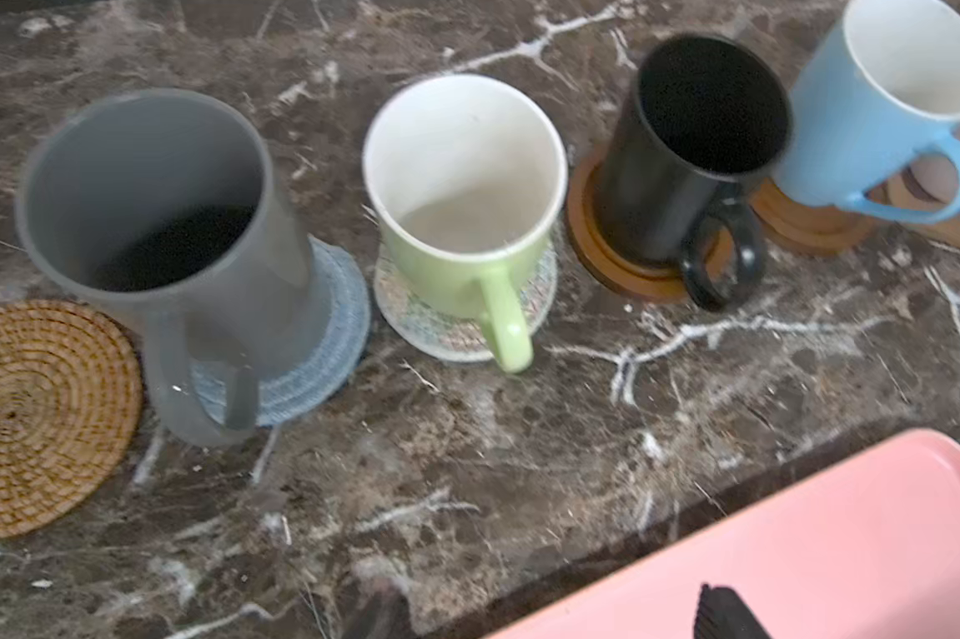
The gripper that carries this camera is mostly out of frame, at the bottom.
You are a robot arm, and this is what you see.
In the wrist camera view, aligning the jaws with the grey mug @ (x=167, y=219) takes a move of 0.168 metres to the left and 0.008 metres up.
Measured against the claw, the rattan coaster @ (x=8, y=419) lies left.
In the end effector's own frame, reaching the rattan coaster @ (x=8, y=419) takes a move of 0.258 metres to the left, 0.078 metres down and 0.159 metres forward.
